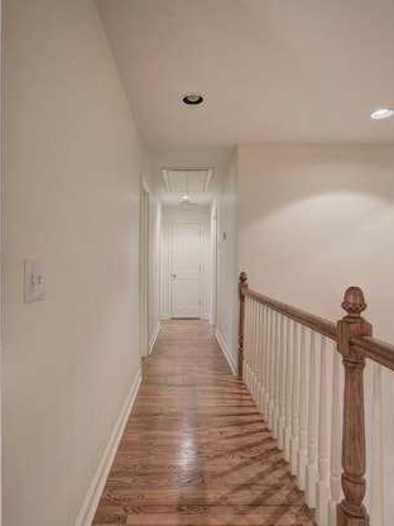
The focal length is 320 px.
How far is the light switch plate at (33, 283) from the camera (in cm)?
89.3
